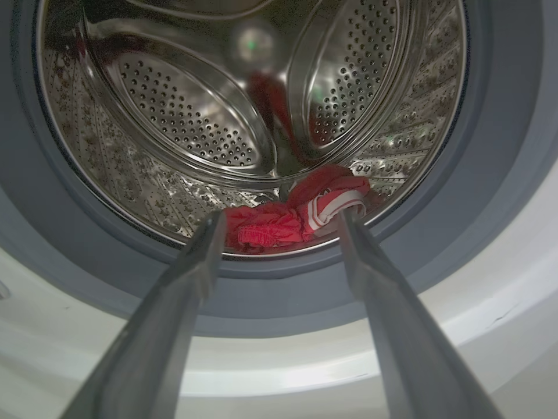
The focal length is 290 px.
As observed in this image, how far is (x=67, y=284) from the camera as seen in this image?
0.667 feet

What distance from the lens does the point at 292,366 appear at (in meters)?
0.309

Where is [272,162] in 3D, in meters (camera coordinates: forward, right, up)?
(0.603, -0.015, 0.099)

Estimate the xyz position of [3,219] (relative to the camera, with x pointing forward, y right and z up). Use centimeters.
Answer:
(16.3, -15.9, -0.6)

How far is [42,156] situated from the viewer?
0.627ft

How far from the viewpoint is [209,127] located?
21.70 inches

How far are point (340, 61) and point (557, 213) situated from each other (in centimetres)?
40.1

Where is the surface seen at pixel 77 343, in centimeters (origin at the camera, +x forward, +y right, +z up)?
(25.1, -17.6, -11.6)

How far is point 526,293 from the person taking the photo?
23.4cm

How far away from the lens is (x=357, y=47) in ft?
1.547

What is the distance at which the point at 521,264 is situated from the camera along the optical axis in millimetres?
226

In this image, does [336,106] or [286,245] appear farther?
[336,106]

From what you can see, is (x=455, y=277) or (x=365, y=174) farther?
(x=365, y=174)

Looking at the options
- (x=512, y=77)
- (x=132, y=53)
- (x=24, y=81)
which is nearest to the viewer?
(x=512, y=77)

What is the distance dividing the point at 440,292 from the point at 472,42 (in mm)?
195

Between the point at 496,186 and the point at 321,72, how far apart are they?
392 mm

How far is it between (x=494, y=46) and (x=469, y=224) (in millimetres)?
112

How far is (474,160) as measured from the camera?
0.637ft

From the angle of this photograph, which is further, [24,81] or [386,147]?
[386,147]

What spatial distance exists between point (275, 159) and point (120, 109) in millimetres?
298

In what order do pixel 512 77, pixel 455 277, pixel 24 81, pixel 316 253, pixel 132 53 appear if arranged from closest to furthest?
pixel 512 77, pixel 24 81, pixel 455 277, pixel 316 253, pixel 132 53

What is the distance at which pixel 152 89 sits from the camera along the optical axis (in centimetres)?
50.7

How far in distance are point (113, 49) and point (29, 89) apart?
1.137ft
